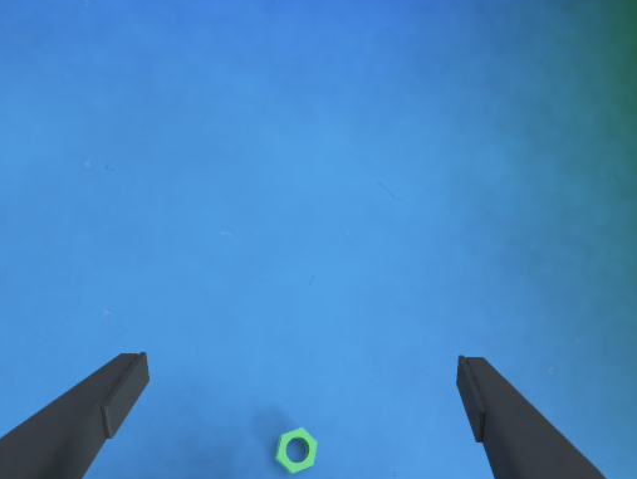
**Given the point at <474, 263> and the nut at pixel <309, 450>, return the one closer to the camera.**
Should be the nut at pixel <309, 450>.

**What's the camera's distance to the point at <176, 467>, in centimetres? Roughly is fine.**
Its depth is about 17 centimetres.

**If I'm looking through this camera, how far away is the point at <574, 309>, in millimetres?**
232 millimetres, roughly.

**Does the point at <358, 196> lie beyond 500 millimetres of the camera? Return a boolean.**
False

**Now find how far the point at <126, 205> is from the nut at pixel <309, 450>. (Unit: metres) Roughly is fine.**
I'd say 0.12 metres.

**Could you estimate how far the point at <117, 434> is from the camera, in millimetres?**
171 millimetres, roughly.

